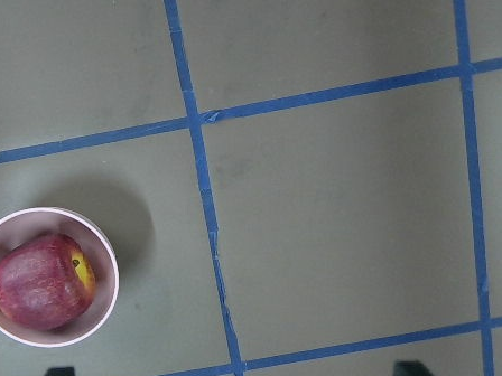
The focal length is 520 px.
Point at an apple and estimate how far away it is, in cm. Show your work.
Pixel: (39, 280)
Edge pixels: (23, 244), (64, 325)
Span in the image = sqrt((64 - 23)^2 + (325 - 244)^2) = 91 px
Real span ≈ 7.6 cm
Depth = focal length * real span / span in the image = 520 * 7.6 / 91 = 43.4 cm
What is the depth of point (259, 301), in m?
0.483
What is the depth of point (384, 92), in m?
0.447
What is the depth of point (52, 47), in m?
0.441
